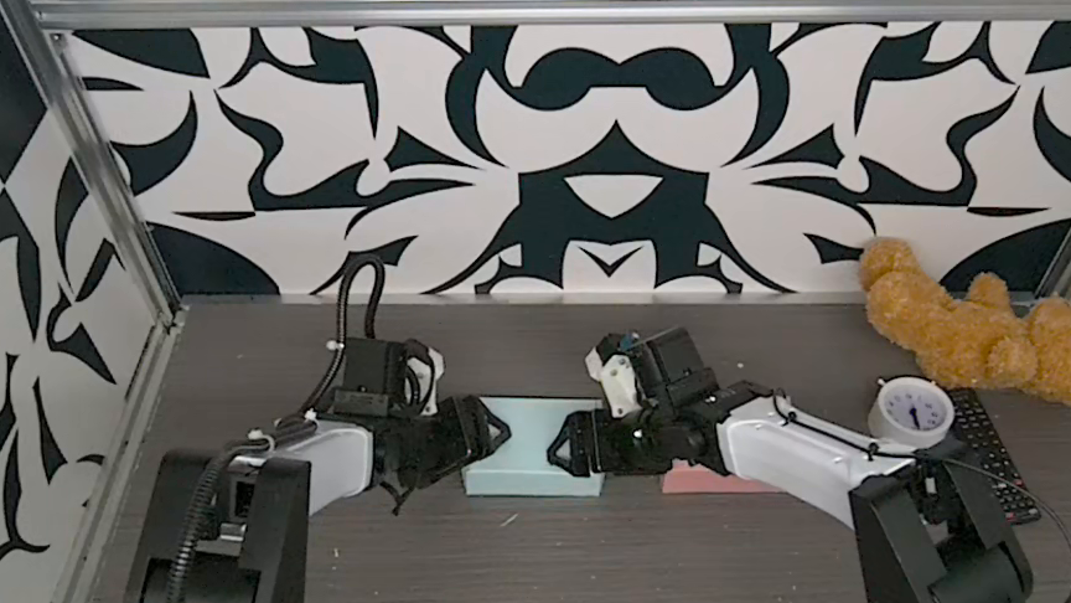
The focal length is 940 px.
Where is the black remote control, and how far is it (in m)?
(1009, 500), 1.036 m
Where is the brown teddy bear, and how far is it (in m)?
(978, 338), 1.088 m
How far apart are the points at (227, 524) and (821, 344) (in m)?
0.872
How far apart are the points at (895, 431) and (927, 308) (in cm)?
14.3
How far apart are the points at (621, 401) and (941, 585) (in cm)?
42.4
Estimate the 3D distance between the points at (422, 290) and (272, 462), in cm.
70.1
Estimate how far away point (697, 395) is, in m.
0.868
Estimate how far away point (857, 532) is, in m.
0.634
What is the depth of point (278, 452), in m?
0.643
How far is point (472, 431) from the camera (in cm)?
96.3
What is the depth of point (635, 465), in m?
0.955
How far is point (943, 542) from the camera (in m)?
0.653
